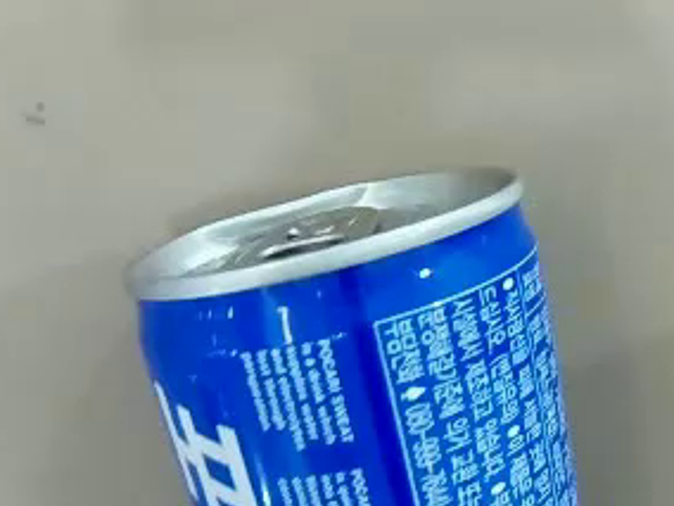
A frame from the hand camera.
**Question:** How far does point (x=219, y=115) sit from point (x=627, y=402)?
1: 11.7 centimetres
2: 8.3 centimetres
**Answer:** 2

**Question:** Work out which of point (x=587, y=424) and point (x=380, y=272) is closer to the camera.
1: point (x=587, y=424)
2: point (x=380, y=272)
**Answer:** 2

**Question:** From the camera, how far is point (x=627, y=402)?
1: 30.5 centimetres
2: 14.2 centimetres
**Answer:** 2

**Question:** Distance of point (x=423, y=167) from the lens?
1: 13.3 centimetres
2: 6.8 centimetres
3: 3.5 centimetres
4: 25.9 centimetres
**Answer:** 1

